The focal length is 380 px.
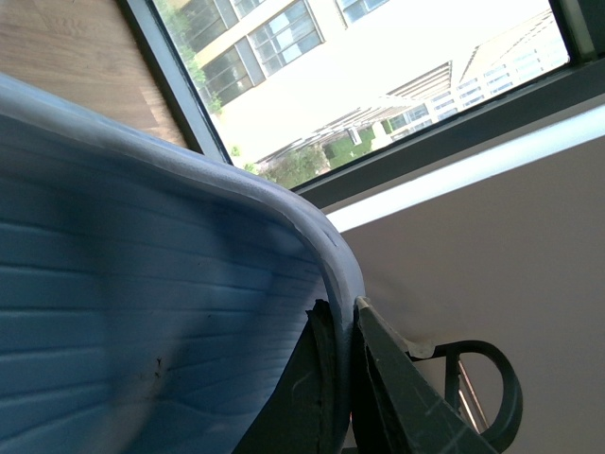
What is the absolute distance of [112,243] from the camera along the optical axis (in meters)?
0.11

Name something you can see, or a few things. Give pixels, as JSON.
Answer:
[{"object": "blue shoe", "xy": [143, 313]}, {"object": "window", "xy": [378, 77]}]

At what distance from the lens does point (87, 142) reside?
0.07m

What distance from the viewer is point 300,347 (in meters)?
0.08

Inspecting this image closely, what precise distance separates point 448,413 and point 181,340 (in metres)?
0.10

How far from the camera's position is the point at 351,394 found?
0.08 meters

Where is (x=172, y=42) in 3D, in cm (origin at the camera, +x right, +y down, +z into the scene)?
(-35.3, -51.8, 101.9)

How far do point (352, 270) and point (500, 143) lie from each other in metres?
0.53

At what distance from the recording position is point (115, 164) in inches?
3.29

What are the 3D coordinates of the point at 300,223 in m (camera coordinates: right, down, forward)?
(0.000, -0.002, 0.086)

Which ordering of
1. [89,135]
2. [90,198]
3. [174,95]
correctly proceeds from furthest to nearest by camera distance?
[174,95] → [90,198] → [89,135]

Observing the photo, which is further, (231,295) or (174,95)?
(174,95)

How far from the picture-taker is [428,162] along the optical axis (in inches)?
24.12

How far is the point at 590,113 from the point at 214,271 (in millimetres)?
548

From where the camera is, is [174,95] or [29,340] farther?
[174,95]

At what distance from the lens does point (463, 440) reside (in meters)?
0.06

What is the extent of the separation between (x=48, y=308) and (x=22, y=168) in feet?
0.15

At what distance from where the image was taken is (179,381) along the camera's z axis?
14.0cm
